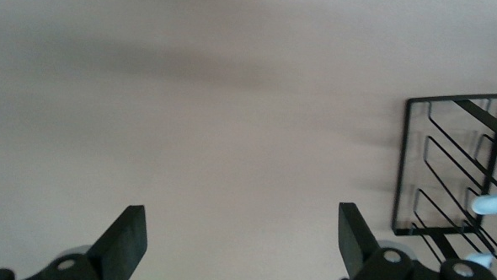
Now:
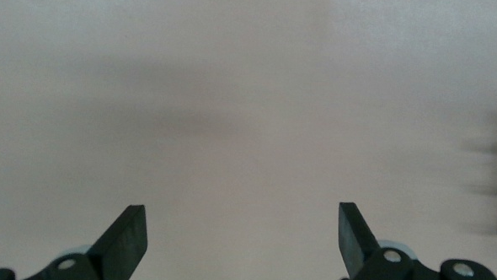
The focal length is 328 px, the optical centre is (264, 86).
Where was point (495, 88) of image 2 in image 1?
[399, 71]
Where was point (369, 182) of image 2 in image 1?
[242, 176]
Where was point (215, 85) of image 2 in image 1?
[35, 58]
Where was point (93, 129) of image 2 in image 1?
out of view
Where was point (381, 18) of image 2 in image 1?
out of view
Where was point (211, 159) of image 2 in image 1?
[48, 147]
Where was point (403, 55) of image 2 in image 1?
[280, 24]
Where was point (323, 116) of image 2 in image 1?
[181, 100]
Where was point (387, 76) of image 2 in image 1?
[259, 51]
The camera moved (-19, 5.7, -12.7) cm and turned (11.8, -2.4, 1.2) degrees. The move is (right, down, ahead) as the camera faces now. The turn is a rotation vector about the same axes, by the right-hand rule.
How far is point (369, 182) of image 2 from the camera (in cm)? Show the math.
In image 1: (242, 176)
Lens distortion: small
Without the rotation = (242, 176) rotated by (-11.8, 2.4, -1.2) degrees = (257, 254)
Disparity in x = 257 - 369 = -112 px
Pixels from centre = 257 - 264 = -7 px
Depth = (focal length * move right - pixels from centre * move ahead) / disparity = (328 * (-19) - (-7) * (-12.7)) / (-112) = (-6232 - 88.9) / (-112) = -6320.9 / (-112) = 56.4 cm
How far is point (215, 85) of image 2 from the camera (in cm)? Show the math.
In image 1: (35, 58)
Lens distortion: small
Without the rotation = (35, 58) rotated by (-11.8, 2.4, -1.2) degrees = (54, 130)
Disparity in x = 54 - 215 = -161 px
Pixels from centre = 54 - 264 = -210 px
Depth = (focal length * move right - pixels from centre * move ahead) / disparity = (328 * (-19) - (-210) * (-12.7)) / (-161) = (-6232 - 2667) / (-161) = -8899 / (-161) = 55.3 cm
